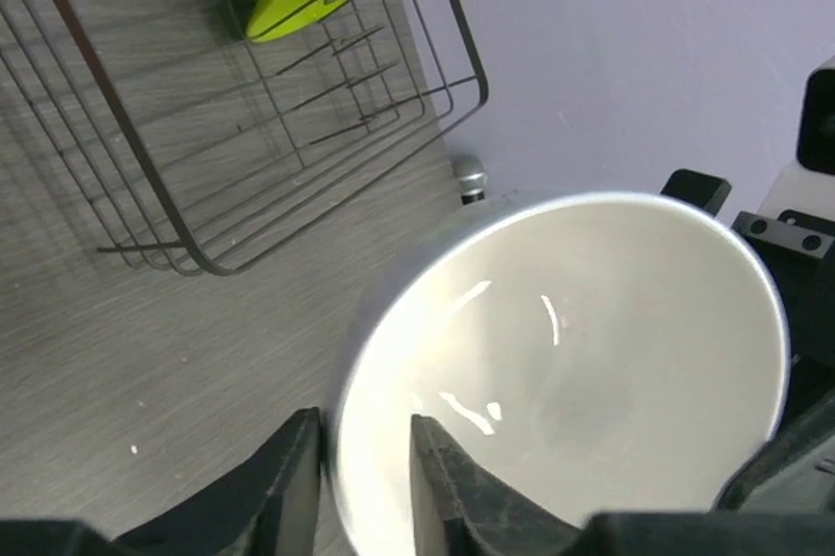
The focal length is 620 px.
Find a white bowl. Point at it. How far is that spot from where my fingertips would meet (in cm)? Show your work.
Where the fingertips would meet: at (359, 419), depth ≈ 14.9 cm
White bowl: at (571, 327), depth ≈ 17.9 cm
Ahead = object depth - fingertip depth = 17.9 - 14.9 = 3.0 cm
Right of the fingertips ≈ 6.1 cm
Down from the fingertips ≈ -2.3 cm
Total distance = √(ahead² + right² + down²) = √(3.0² + 6.1² + (-2.3)²) = 7.2 cm
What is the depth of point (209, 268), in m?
0.321
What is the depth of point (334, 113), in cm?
58.7
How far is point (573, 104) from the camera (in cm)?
69.1
